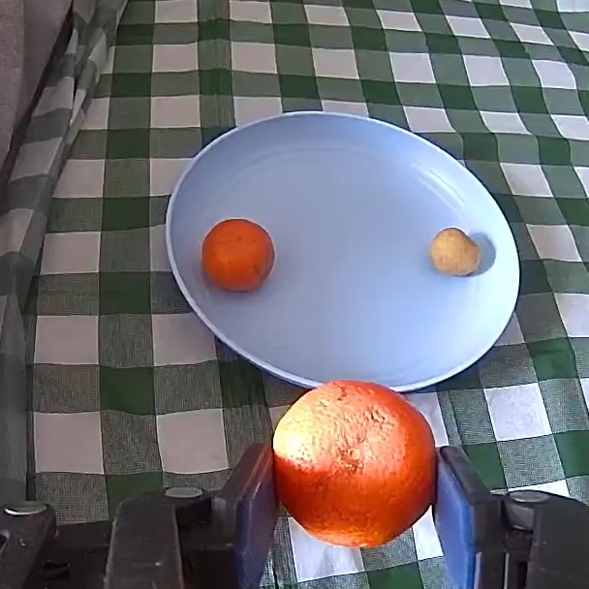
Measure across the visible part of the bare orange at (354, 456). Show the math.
True size ≈ 3.5 cm
Edge pixels: (354, 382), (354, 548)
Size in pixels = 548 - 382 = 166 px
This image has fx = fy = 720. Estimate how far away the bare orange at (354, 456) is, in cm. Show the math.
Distance from the camera = focal length · true size / size in pixels = 720 · 3.5 / 166 = 15.2 cm
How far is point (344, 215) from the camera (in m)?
0.43
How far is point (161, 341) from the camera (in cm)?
36.0
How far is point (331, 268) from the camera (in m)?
0.41
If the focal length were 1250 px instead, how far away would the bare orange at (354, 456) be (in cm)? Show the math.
Distance from the camera = focal length · true size / size in pixels = 1250 · 3.5 / 166 = 26.4 cm
